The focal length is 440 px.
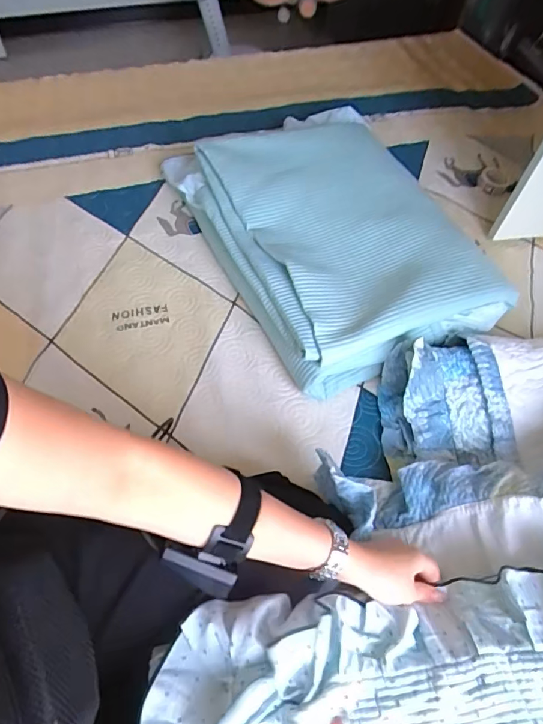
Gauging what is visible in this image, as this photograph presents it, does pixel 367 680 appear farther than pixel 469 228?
No

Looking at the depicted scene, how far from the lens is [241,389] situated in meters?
0.678

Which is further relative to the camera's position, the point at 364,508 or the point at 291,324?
the point at 291,324

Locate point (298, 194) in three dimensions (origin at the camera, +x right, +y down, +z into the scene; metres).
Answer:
(0.048, -0.297, 0.785)

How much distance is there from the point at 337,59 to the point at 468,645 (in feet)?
4.150

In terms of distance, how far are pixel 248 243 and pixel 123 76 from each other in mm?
757

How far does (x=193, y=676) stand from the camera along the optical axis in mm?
372

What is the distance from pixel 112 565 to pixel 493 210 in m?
0.904

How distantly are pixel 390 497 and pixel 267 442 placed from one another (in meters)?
0.181

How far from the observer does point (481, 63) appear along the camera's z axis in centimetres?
124.0

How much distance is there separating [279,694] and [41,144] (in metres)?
1.115

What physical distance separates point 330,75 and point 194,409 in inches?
37.57

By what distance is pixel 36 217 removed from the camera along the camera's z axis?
828 mm

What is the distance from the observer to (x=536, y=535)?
0.483m

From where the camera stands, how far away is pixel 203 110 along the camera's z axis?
3.594 ft

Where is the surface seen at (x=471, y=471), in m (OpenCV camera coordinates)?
(0.250, 0.137, 0.555)

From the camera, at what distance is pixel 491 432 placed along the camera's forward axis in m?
0.588

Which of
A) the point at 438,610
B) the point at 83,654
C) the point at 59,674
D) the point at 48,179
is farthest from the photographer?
the point at 48,179

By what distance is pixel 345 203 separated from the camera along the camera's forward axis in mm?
779

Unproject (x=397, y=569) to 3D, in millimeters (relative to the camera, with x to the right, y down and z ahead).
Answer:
(122, 201, 429)

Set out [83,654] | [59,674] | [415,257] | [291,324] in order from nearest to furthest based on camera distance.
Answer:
1. [59,674]
2. [83,654]
3. [291,324]
4. [415,257]

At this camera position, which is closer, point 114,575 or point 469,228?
point 114,575

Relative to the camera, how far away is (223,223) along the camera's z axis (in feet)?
2.484
